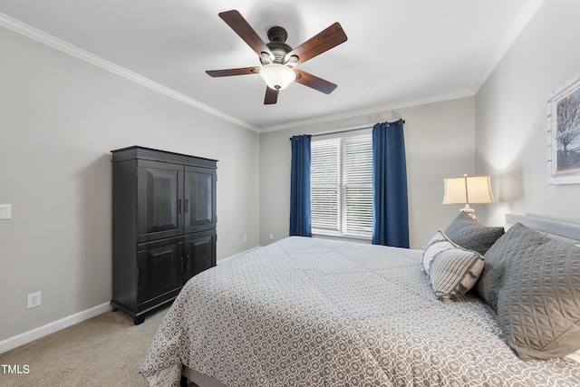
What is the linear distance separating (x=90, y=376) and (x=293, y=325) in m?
1.62

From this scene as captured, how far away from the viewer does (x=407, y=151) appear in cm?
338

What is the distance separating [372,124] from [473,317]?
10.3ft

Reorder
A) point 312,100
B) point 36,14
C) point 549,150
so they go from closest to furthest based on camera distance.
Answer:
1. point 549,150
2. point 36,14
3. point 312,100

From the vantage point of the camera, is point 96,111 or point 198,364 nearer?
point 198,364

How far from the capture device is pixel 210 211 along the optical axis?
3033 mm

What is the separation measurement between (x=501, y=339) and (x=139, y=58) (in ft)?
11.1

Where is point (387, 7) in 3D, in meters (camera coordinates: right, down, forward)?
(0.73, -1.39, 1.67)

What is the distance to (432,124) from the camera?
3.23m

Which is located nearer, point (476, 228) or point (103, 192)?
point (476, 228)

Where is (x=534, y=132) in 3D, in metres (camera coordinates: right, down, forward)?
(1.80, -0.45, 1.65)

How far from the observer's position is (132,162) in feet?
7.36

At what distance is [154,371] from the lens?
1.33 m

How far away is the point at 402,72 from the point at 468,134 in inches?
53.1

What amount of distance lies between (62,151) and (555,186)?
3.90 m

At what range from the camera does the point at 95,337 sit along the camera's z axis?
197 centimetres

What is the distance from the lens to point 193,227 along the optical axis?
2770 millimetres

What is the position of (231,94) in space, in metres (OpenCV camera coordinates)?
(-0.81, -1.37, 3.11)

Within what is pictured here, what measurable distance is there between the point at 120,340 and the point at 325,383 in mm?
1967

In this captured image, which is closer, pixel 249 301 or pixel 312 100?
pixel 249 301

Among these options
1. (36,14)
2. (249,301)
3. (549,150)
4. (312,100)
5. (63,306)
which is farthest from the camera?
(312,100)

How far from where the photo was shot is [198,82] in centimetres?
276

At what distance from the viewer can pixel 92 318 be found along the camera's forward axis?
226 centimetres
